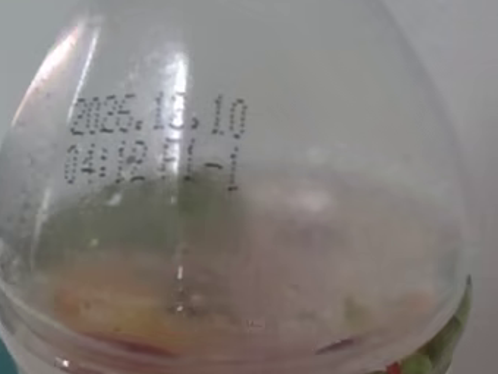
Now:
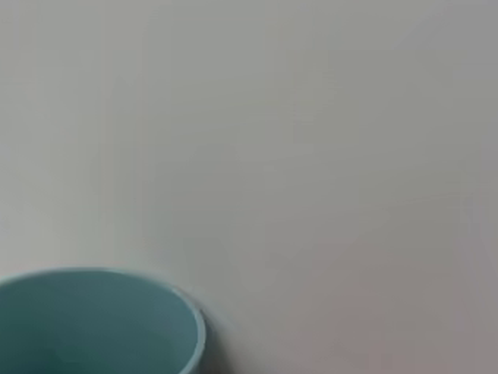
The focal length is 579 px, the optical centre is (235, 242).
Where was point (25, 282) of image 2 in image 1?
out of view
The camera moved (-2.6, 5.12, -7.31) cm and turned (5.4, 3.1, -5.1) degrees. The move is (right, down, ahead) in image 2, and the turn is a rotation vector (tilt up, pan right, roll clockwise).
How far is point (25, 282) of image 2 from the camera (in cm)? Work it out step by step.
In image 1: out of view, so can't triangulate
Depth by eye ≈ 40.2 cm
